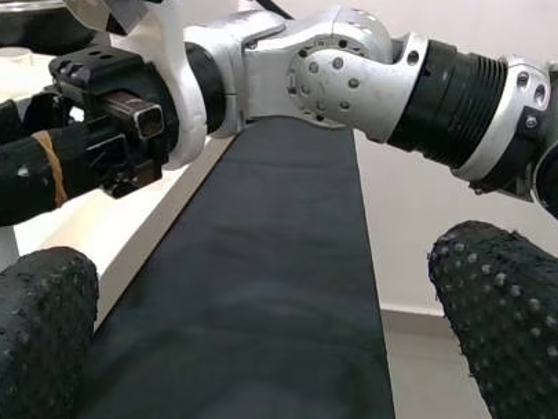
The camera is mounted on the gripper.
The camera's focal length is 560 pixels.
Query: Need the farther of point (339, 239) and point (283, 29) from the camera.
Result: Point (339, 239)
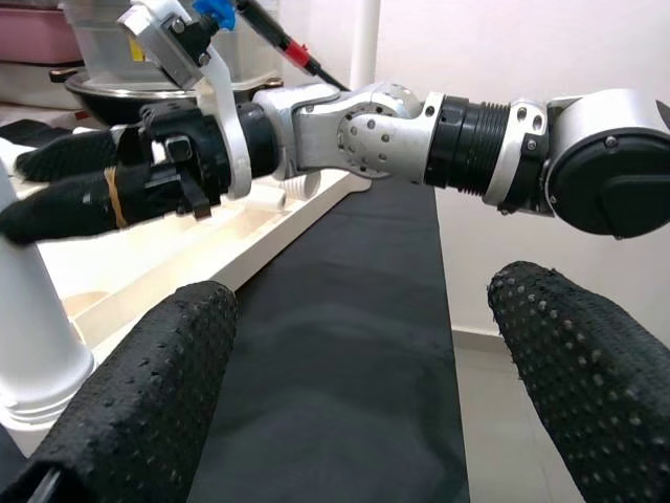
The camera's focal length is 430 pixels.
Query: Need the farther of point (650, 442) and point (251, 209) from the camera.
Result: Point (251, 209)
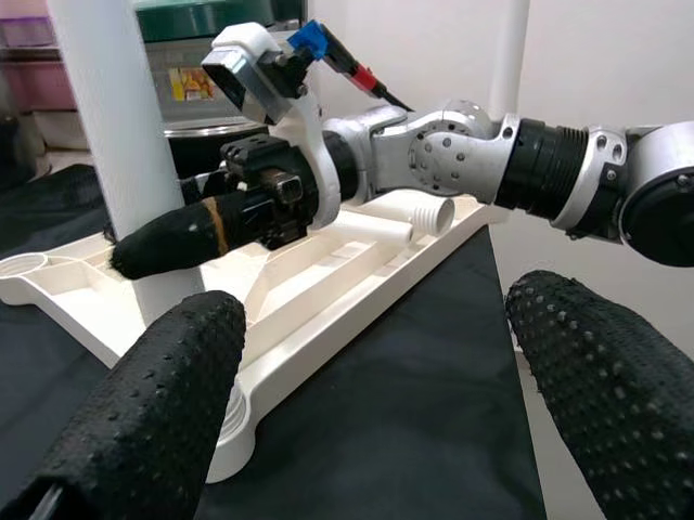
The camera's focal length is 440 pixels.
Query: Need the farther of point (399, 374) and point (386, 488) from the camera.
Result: Point (399, 374)
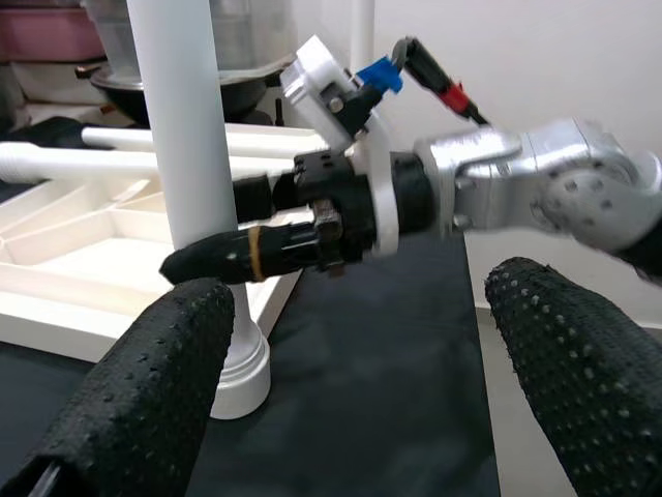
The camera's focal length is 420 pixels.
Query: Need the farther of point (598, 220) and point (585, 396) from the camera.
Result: Point (598, 220)
